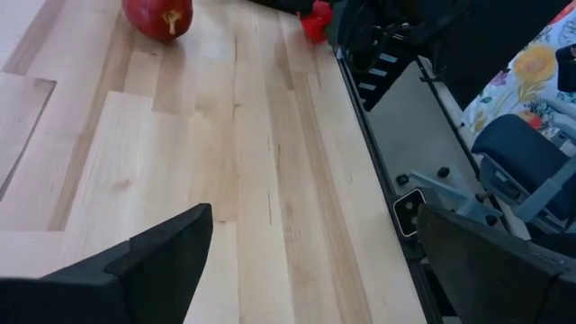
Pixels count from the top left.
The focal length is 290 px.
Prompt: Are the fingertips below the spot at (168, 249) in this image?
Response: no

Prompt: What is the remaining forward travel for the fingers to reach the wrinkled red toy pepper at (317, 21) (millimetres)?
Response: 425 millimetres

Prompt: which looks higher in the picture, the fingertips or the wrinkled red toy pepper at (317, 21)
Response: the wrinkled red toy pepper at (317, 21)

